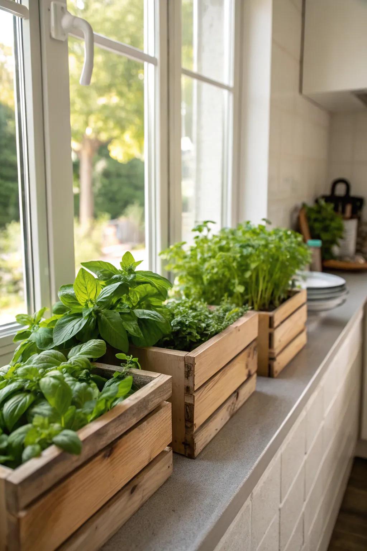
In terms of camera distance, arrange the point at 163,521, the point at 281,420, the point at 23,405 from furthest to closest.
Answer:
the point at 281,420, the point at 163,521, the point at 23,405

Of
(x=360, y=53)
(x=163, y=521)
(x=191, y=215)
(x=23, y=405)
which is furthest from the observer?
(x=360, y=53)

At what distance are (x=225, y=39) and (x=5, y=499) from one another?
69.1 inches

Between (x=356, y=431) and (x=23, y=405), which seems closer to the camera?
(x=23, y=405)

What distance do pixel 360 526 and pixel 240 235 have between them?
1.23 meters

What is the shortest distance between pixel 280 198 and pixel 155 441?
158 cm

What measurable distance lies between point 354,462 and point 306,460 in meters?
1.17

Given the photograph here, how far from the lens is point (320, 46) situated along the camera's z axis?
2201 mm

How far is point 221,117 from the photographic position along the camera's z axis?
1880 millimetres

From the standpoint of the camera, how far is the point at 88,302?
0.83 m

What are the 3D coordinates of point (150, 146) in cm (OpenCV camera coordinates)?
(-10, -38, 149)

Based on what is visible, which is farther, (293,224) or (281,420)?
(293,224)

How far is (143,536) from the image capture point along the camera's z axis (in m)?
0.67

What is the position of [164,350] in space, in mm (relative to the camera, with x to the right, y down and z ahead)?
(-34, 133, 890)

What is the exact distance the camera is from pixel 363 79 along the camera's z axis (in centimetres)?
213

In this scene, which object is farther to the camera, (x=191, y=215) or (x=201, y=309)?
(x=191, y=215)

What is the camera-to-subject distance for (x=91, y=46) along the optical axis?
38.6 inches

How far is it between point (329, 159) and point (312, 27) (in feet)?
2.83

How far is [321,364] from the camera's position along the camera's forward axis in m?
1.36

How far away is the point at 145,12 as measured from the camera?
1.42 metres

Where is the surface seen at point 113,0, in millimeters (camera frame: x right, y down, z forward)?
(-182, -719, 1312)

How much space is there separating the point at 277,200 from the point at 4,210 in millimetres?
1353

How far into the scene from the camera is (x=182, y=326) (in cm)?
97
